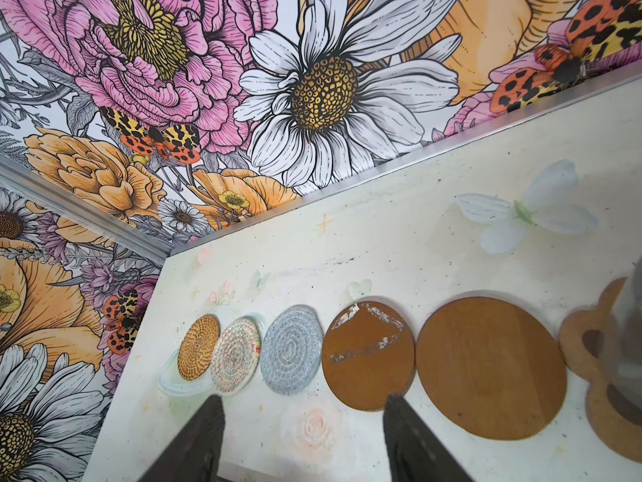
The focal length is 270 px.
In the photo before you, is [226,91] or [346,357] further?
[226,91]

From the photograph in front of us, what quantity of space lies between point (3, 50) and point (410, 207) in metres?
0.593

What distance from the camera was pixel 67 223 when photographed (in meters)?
0.606

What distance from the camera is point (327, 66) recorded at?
0.346m

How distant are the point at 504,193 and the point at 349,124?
217 mm

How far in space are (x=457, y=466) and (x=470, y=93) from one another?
0.407 meters

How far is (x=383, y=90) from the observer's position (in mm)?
367

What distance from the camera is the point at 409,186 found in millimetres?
389

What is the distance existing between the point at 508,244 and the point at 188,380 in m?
0.503

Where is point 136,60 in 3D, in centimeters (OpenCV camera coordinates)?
(-24.6, -22.4, 35.5)

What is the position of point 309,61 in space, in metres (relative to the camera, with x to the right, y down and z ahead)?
(-0.016, -0.205, 0.343)

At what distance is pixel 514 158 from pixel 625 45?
14.5 centimetres

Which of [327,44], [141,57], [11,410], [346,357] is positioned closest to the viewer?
[346,357]

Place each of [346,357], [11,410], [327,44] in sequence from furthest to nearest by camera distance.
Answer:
[11,410] > [327,44] > [346,357]

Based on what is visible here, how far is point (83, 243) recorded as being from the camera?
2.045ft

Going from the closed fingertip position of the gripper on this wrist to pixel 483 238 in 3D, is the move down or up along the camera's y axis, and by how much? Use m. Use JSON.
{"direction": "up", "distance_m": 0.057}

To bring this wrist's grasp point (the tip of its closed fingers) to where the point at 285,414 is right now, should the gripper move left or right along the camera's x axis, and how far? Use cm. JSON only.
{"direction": "left", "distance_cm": 3.8}

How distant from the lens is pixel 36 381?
50.0cm

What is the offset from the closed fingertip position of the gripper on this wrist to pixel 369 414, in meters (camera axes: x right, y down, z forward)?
(0.057, 0.114, 0.185)

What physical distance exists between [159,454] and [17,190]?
59.1cm

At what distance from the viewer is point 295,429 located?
1.010 ft

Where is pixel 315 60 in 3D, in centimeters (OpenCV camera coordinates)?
(-0.9, -20.5, 34.1)

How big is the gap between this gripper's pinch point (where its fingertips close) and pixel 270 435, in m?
0.291

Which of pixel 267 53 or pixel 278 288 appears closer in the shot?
pixel 267 53

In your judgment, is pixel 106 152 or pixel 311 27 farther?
pixel 106 152

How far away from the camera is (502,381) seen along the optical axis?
22.8cm

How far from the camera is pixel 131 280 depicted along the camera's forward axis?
697 mm
